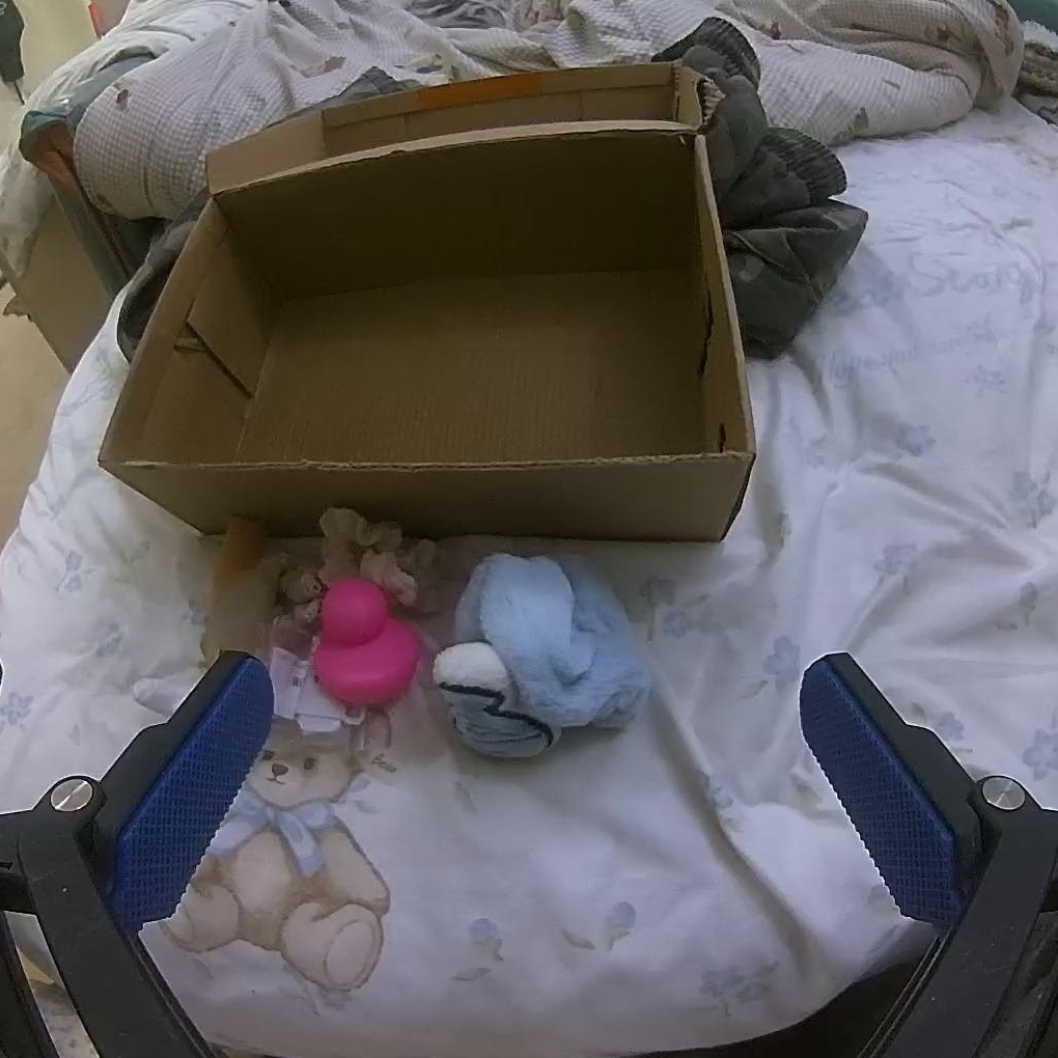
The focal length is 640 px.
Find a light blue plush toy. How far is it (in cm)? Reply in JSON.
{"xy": [543, 656], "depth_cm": 20.2}
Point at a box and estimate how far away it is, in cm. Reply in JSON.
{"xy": [455, 309], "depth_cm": 38.1}
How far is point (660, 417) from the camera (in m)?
0.326
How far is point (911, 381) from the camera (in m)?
0.329
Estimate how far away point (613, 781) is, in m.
0.225
